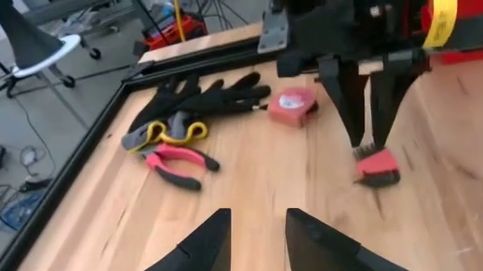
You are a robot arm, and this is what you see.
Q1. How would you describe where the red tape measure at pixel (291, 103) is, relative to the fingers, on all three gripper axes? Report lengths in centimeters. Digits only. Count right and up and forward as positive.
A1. (+6.3, +0.1, +31.5)

